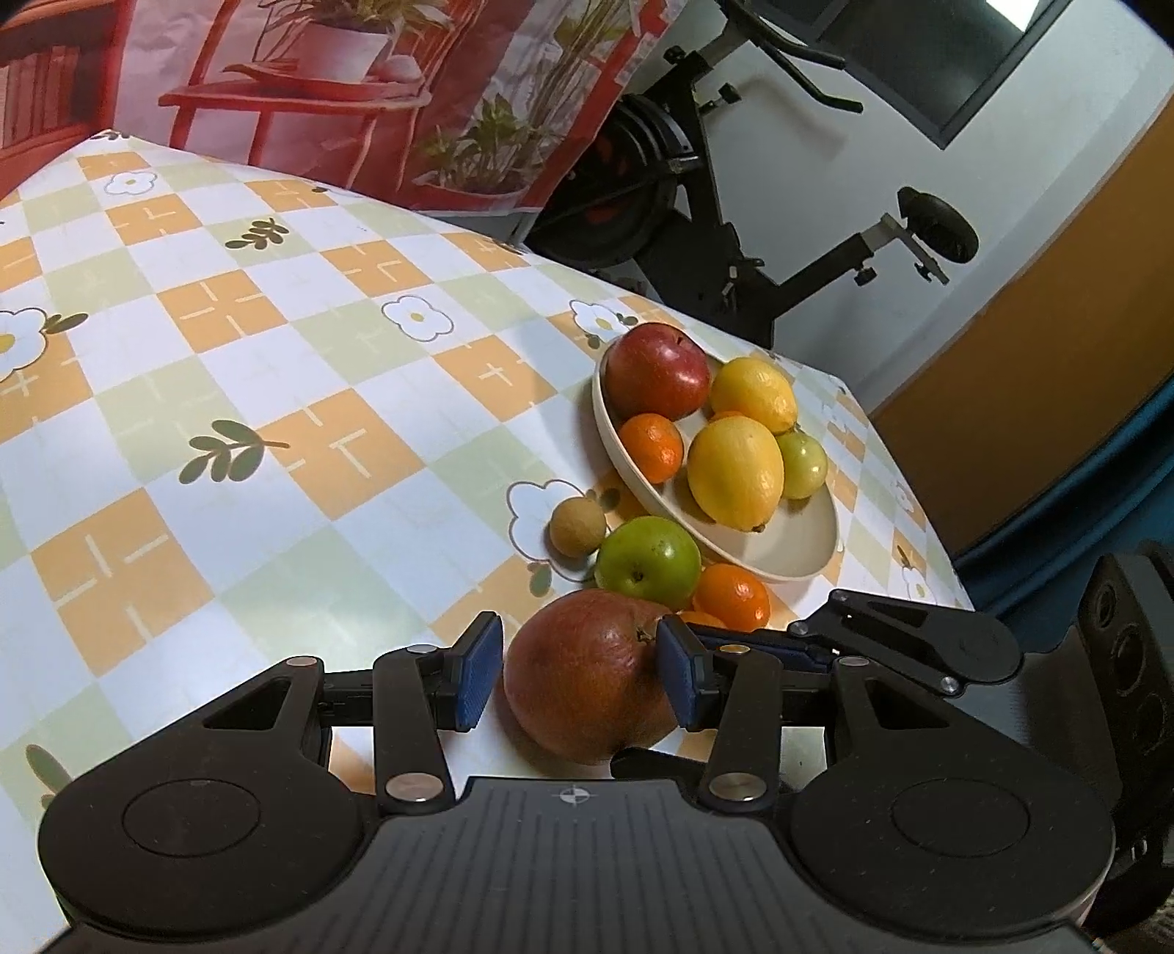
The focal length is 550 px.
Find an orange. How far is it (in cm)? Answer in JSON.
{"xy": [650, 439], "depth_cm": 27.7}
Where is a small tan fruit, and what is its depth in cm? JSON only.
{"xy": [577, 528], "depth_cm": 23.2}
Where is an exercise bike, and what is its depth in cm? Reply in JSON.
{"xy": [613, 210], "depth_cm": 123.7}
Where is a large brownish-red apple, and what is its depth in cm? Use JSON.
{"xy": [585, 693], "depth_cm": 14.4}
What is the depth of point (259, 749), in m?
0.061
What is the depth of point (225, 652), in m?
0.145
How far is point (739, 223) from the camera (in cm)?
132.7
